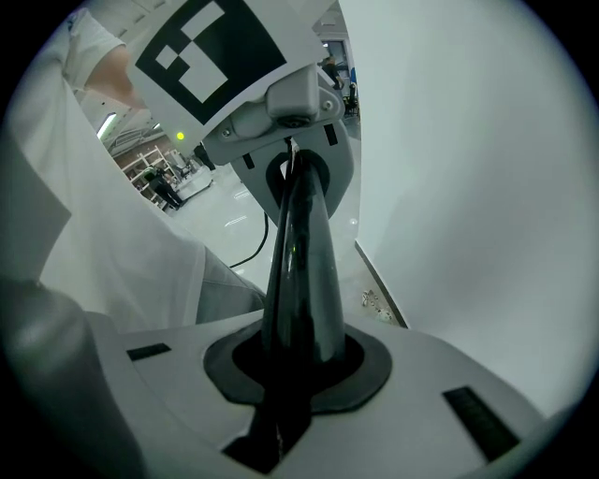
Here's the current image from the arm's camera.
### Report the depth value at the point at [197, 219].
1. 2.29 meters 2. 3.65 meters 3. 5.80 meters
1.

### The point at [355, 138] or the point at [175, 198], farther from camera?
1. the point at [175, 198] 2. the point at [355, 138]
1.

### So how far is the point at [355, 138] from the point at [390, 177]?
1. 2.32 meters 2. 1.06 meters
1.

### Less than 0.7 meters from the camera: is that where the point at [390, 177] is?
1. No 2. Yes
2.

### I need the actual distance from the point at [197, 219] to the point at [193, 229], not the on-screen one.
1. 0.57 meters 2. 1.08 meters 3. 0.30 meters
3.

